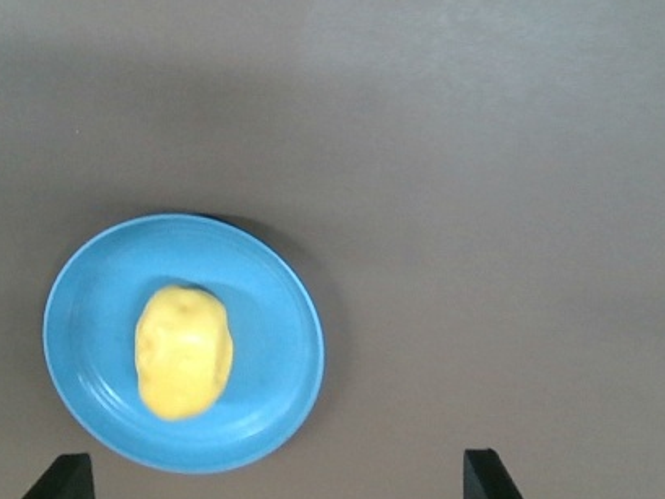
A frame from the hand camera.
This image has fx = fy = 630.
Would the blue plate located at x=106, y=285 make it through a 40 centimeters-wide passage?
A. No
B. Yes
B. Yes
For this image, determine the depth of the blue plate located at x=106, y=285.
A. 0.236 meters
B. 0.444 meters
B. 0.444 meters
